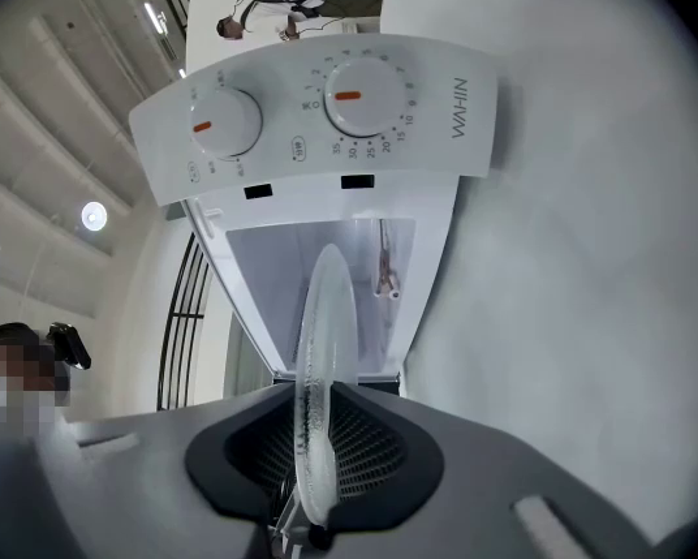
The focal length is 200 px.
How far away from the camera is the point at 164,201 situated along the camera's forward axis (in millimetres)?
104

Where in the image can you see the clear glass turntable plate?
[328,315]

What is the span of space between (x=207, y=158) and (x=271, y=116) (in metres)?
0.047

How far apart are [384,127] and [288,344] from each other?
33.8 centimetres

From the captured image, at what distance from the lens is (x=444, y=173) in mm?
135

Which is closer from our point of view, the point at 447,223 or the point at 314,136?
the point at 314,136

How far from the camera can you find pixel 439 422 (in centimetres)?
6.6

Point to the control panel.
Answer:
[326, 107]

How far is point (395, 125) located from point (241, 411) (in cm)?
15.8

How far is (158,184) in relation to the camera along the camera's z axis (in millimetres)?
95

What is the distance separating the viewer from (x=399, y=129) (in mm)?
94

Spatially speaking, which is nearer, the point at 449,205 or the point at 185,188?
the point at 185,188

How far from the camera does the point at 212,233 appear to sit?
157 millimetres

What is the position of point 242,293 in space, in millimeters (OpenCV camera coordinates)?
(-120, 15, 204)

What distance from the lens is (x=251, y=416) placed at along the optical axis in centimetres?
6.4

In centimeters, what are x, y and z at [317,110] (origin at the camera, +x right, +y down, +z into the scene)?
(-1.4, -8.9, 8.6)

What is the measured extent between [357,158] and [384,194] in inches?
1.92

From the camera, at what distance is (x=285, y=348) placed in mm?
316
